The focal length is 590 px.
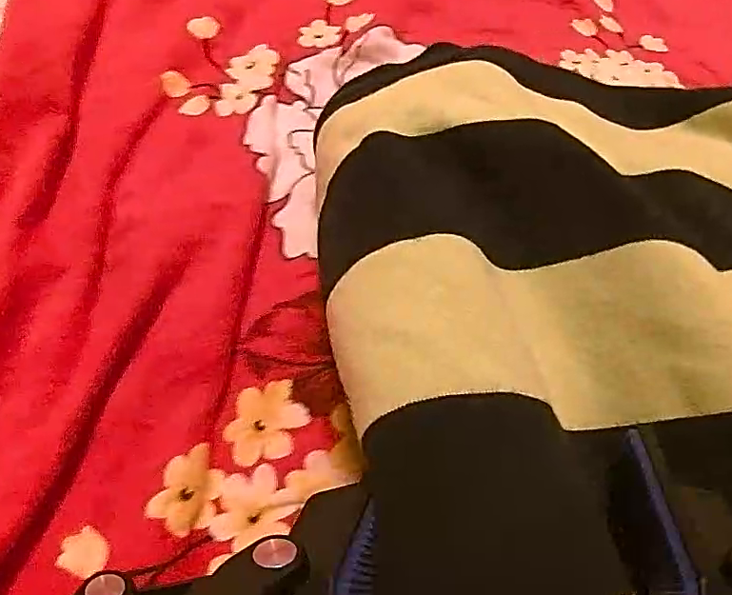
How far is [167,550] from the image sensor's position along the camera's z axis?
154mm

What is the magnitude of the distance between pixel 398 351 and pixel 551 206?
5.1 centimetres

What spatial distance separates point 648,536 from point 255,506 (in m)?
0.117

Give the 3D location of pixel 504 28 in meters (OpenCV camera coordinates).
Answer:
(0.073, -0.156, 0.305)

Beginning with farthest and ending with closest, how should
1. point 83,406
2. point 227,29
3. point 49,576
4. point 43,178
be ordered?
1. point 227,29
2. point 43,178
3. point 83,406
4. point 49,576

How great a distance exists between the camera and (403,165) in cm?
14.2

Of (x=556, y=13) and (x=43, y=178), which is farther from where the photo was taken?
(x=556, y=13)

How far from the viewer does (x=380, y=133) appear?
151 millimetres

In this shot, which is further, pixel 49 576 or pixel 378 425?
pixel 49 576

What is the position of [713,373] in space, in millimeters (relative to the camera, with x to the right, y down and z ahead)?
(71, 16, 105)

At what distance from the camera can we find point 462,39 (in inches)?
11.58

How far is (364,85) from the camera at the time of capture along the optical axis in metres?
0.176

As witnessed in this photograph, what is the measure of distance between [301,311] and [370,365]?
9.2 cm

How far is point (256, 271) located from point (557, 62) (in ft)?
0.675

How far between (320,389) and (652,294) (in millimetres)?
111

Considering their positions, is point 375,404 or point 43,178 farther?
point 43,178

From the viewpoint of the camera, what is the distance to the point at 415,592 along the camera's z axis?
9.0 centimetres

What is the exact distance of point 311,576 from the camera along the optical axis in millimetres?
79

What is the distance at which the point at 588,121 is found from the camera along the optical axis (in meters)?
0.159

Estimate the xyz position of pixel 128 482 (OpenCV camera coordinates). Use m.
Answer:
(-0.076, 0.055, 0.164)

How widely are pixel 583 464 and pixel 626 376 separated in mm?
21

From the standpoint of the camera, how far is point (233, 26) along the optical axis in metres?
0.277

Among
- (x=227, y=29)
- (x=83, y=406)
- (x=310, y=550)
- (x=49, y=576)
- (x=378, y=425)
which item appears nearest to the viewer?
(x=310, y=550)
